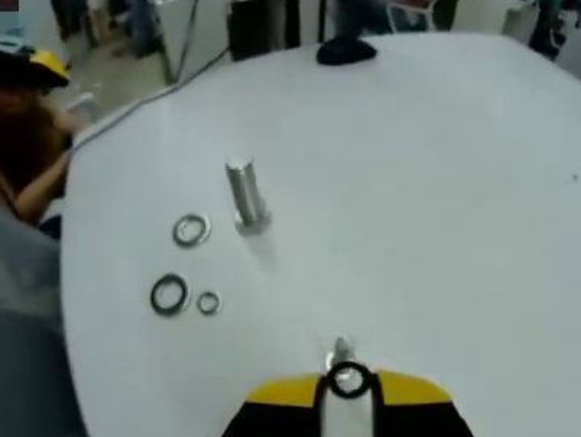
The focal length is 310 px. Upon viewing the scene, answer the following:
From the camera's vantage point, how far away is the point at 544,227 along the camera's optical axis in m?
0.23

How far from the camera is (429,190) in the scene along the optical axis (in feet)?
0.89

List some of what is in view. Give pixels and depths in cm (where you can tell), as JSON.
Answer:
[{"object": "small washer", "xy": [347, 381]}, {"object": "small bolt", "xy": [338, 350], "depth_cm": 18.0}]

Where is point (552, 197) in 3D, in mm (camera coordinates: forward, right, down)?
(255, 296, -30)

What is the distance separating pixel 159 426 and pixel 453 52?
0.75 m

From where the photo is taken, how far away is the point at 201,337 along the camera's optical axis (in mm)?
201

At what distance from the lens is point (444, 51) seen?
51.9cm

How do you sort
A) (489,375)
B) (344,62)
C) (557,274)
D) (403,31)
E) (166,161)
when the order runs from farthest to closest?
(403,31) > (344,62) > (166,161) > (557,274) > (489,375)

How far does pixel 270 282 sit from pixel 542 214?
0.28 meters

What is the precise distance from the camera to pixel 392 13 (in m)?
1.56

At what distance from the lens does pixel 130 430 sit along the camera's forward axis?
15.8 centimetres

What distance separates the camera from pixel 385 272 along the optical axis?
221 mm

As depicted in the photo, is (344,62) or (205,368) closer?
(205,368)

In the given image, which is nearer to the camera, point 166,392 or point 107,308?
point 166,392

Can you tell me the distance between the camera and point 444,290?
8.11 inches

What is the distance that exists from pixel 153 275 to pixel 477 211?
0.30 m

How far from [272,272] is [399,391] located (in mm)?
159

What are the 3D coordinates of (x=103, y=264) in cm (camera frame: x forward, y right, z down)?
(25.0, -18.0, 3.9)
